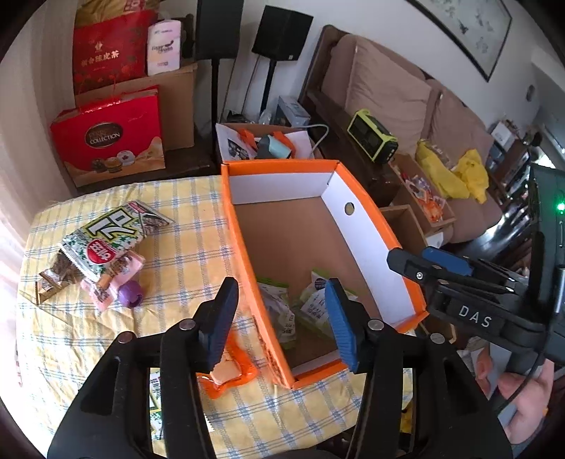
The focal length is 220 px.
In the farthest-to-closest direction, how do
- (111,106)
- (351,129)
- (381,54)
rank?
(381,54) → (351,129) → (111,106)

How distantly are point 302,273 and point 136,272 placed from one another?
0.20 metres

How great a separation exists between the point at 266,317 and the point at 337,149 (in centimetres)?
62.0

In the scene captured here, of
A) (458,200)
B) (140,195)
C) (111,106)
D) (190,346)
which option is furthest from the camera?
(458,200)

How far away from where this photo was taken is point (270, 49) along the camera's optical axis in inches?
23.42

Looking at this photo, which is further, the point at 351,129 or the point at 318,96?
the point at 318,96

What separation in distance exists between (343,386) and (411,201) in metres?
0.61

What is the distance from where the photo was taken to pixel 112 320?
6.89 inches

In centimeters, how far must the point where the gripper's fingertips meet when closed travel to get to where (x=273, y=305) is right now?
7.2

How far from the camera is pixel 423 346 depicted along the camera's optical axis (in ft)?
0.21

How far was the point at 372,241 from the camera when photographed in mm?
276

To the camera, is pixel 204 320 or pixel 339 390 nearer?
pixel 204 320

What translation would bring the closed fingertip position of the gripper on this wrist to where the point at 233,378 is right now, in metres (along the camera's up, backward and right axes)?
(-0.113, -0.043, -0.046)

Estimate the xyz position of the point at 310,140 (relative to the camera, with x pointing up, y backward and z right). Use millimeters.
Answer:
(321, -756, 111)

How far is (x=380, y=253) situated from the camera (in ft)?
0.86

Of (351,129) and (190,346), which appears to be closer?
(190,346)

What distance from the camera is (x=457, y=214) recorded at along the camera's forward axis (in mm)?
810

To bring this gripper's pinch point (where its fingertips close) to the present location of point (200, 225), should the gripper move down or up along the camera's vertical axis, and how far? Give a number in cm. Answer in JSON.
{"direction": "up", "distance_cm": 3.8}

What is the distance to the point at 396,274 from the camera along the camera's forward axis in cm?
23.8

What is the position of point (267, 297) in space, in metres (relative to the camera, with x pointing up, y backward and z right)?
(-0.065, -0.198, -0.013)

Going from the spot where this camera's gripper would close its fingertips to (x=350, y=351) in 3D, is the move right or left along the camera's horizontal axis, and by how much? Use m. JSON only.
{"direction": "right", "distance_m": 0.027}

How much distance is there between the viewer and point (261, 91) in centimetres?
86.0

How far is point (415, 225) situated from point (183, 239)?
0.53 m

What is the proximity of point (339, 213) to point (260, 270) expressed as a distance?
15.3 centimetres

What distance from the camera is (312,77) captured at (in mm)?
826

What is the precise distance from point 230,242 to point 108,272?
0.16 m

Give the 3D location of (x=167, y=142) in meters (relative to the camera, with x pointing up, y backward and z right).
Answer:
(0.265, -0.578, -0.354)
